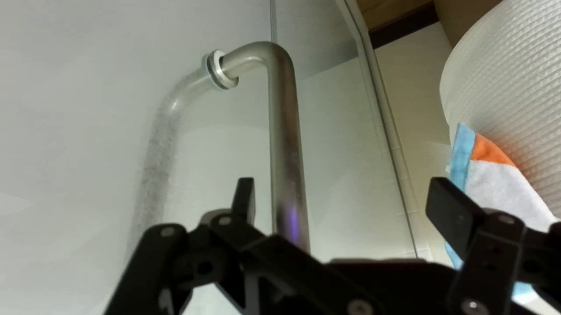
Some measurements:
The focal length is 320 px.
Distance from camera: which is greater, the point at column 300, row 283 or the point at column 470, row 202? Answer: point at column 470, row 202
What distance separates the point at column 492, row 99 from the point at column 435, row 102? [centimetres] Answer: 60.0
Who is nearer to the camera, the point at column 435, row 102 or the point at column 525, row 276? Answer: point at column 525, row 276
